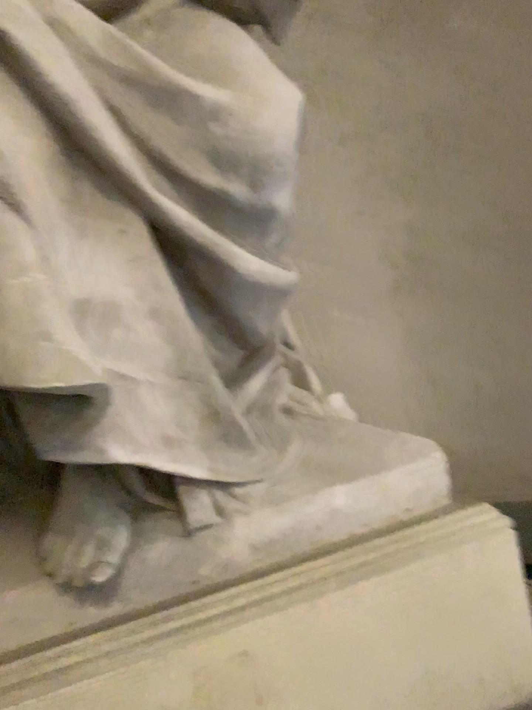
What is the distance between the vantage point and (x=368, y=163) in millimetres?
2365

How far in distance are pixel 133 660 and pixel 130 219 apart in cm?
88

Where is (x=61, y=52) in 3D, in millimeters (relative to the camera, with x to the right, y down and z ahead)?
(-353, -513, 1015)

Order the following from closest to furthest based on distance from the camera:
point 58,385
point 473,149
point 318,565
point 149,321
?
point 58,385, point 149,321, point 318,565, point 473,149

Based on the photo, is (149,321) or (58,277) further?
(149,321)

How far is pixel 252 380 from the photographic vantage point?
1706 millimetres

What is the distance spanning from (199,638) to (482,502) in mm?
1305

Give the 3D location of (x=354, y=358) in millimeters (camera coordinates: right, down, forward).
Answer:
(360, 20, 2432)

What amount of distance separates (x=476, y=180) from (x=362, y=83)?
599mm

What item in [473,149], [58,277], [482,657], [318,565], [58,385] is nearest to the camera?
[58,385]

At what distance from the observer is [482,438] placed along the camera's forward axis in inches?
91.4

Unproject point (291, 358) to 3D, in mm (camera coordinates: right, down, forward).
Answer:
(84, 17, 2082)

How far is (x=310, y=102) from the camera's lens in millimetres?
2408

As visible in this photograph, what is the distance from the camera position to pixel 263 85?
1242 millimetres

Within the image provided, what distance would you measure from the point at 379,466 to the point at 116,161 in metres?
0.98

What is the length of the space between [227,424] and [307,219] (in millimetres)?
1287

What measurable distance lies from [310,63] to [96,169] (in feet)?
5.33

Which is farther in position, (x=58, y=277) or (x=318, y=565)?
(x=318, y=565)

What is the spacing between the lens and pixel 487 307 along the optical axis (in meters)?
2.25

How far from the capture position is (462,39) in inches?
85.1

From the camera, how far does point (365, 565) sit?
1395 millimetres

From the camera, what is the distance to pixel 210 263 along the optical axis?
1.24 meters

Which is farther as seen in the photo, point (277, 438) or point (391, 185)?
point (391, 185)
